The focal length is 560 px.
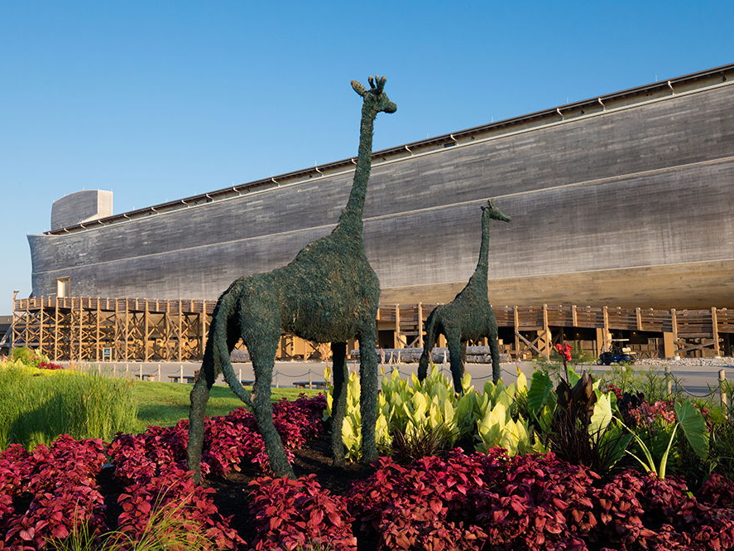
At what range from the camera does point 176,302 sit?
1590 inches

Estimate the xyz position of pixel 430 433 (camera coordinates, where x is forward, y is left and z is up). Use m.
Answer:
(5.92, -0.67, -1.66)

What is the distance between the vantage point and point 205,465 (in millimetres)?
5532

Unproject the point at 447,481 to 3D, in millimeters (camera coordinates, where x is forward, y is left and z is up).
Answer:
(4231, -600, -1545)

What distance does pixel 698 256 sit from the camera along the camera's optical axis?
29.4 meters

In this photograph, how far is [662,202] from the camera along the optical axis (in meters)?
30.5

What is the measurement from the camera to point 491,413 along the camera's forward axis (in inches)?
220

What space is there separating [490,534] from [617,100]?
3558 cm

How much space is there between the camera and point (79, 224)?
56.8m

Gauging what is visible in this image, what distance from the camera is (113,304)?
129 ft

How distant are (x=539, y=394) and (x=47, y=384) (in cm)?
766

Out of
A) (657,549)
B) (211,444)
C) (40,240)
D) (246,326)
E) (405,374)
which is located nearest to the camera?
(657,549)

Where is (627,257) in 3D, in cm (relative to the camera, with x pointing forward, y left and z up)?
(3123, -1427, 100)

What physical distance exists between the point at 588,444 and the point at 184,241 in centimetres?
4629

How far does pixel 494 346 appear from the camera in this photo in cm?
926

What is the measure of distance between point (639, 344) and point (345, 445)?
35114mm

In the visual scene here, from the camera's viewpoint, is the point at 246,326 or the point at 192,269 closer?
the point at 246,326

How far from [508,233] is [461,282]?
4160mm

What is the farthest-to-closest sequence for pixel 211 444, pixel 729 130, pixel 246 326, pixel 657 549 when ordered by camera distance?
pixel 729 130
pixel 211 444
pixel 246 326
pixel 657 549

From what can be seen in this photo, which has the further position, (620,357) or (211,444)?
(620,357)

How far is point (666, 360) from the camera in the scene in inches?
1011

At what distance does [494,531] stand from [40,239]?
64326 mm

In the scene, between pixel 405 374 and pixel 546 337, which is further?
pixel 546 337
